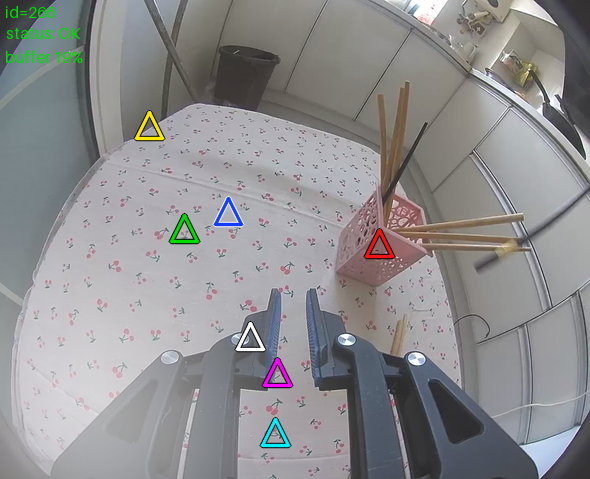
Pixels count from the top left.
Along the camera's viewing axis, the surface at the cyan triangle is 15.8 cm out.
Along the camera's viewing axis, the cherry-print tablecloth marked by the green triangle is 23.9 cm out.
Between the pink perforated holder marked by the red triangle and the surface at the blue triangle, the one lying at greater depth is the surface at the blue triangle.
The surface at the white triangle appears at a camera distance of 8.1 cm.
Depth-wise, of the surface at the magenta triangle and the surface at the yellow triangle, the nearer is the surface at the magenta triangle.
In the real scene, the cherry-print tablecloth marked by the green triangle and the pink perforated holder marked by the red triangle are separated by 21.5 cm, point to point.
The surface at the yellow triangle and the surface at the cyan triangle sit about 79.4 cm from each other.
